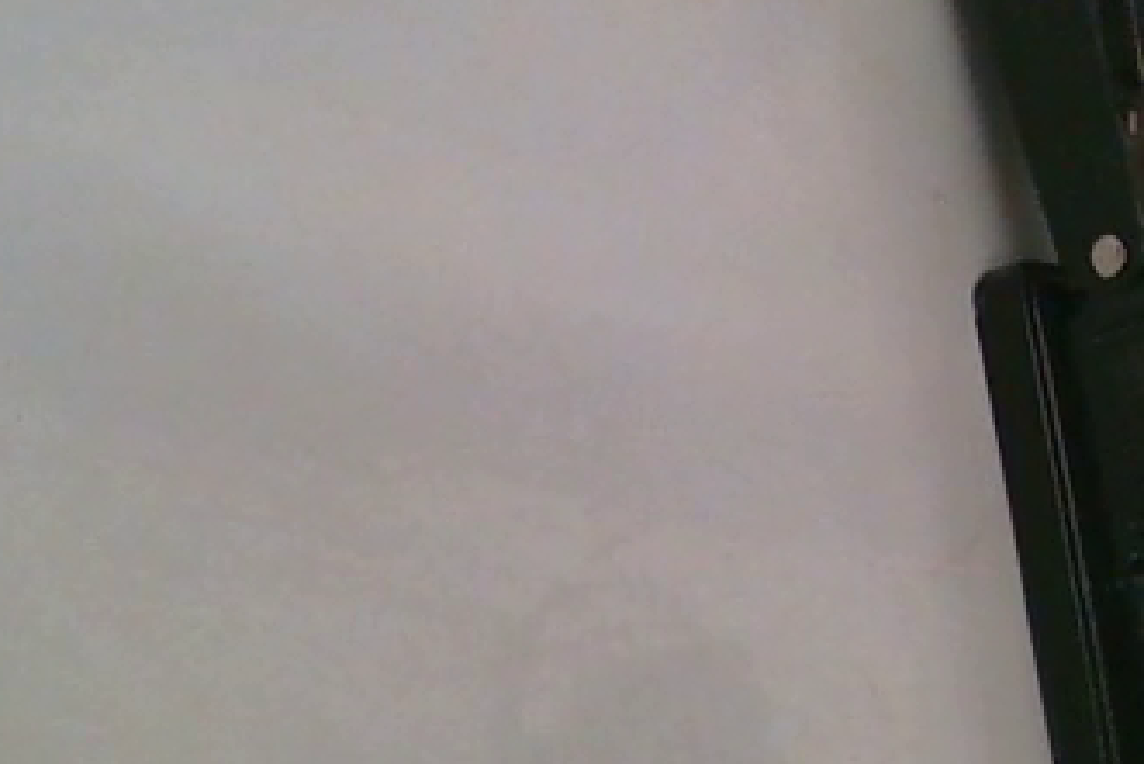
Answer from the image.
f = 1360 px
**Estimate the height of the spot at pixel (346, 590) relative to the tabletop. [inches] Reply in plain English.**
It's 0.0 inches up.

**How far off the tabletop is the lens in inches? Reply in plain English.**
The camera is at 5.6 inches.

